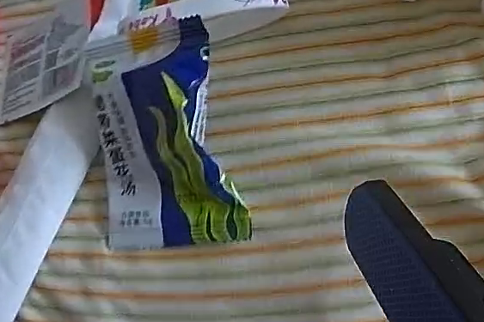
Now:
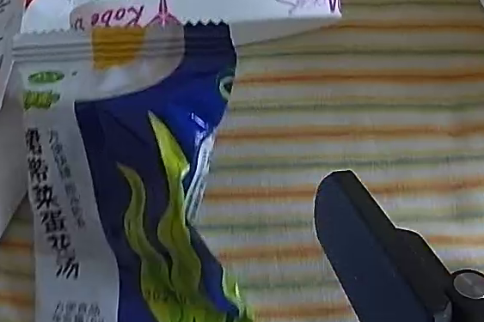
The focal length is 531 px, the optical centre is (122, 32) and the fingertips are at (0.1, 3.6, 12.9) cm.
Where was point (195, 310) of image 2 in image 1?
[209, 204]
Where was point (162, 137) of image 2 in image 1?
[170, 85]
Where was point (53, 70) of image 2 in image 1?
[109, 60]
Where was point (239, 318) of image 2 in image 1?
[237, 206]
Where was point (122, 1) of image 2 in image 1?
[145, 13]
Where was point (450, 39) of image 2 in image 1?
[381, 12]
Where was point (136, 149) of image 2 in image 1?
[157, 96]
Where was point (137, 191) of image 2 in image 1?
[161, 122]
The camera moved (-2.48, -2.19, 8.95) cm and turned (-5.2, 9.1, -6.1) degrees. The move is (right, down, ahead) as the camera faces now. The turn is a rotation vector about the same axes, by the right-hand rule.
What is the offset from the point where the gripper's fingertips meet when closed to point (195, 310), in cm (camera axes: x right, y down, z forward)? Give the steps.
Match in image 1: (209, 204)
Lens distortion: too large to triangulate
Depth ≈ 12.8 cm
Right of the camera ≈ 2.0 cm
Down from the camera ≈ 7.5 cm
Offset = (right, down, depth) - fingertips = (2.0, 7.5, 12.8) - (0.1, 3.6, 12.9) = (1.9, 3.9, -0.1) cm
If I closed now, would that point be between the fingertips? no
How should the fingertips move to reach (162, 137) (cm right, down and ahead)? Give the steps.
Match in image 1: (170, 85)
Lens distortion: small
Corrected for the turn = (170, 85) rotated by (5.2, -9.1, 6.1) degrees = (82, 37)
Parallax in y = 37 - 137 = -100 px
Pixels from centre = 37 - 32 = 5 px
Depth = (focal length × move down - pixels from centre × move ahead) / parallax = (531 × (-2.19) - 5 × 8.95) / (-100) = (-1162.89 - 44.75) / (-100) = -1207.64 / (-100) = 12.1 cm
Right of the camera = (x - centre x) × depth / focal length = (162 - 122) × 12.1 / 531 = 0.9 cm
Down from the camera = (y - centre y) × depth / focal length = (137 - 32) × 12.1 / 531 = 2.4 cm
Offset = (right, down, depth) - fingertips = (0.9, 2.4, 12.1) - (0.1, 3.6, 12.9) = (0.8, -1.2, -0.8) cm
If I closed now, would that point be between the fingertips? maybe
